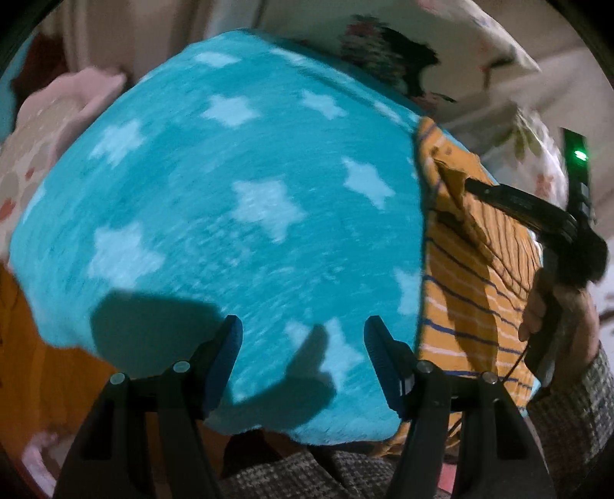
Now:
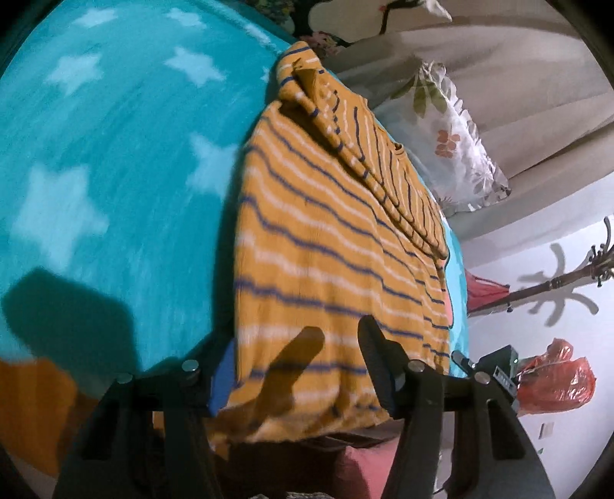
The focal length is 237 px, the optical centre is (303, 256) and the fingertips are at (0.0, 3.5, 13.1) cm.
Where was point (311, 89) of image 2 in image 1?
[455, 192]
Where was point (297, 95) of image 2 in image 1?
[449, 205]
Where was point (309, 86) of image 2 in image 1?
[457, 192]
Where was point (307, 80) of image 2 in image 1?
[455, 184]
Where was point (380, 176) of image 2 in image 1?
[500, 252]
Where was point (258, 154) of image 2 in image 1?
[431, 280]
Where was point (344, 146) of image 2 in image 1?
[481, 241]
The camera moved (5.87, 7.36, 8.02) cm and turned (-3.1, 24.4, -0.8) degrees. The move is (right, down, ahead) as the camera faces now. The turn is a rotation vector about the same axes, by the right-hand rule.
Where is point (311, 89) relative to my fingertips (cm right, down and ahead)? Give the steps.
In image 1: (455, 192)
Lens distortion: too large to triangulate
Estimated depth ≈ 18.3 cm
Right of the camera ≈ 0.8 cm
Down from the camera ≈ -15.8 cm
Offset = (right, down, depth) − fingertips = (0.8, -15.8, 18.3) − (0.0, 3.5, 13.1) = (0.8, -19.3, 5.2) cm
Would the fingertips close on that exact spot? no
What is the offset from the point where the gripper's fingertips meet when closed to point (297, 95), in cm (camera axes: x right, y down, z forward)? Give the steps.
In image 1: (449, 205)
Lens distortion: too large to triangulate
Estimated depth ≈ 16.9 cm
Right of the camera ≈ -0.6 cm
Down from the camera ≈ -13.8 cm
Offset = (right, down, depth) − fingertips = (-0.6, -13.8, 16.9) − (0.0, 3.5, 13.1) = (-0.6, -17.3, 3.8) cm
Would the fingertips close on that exact spot? no
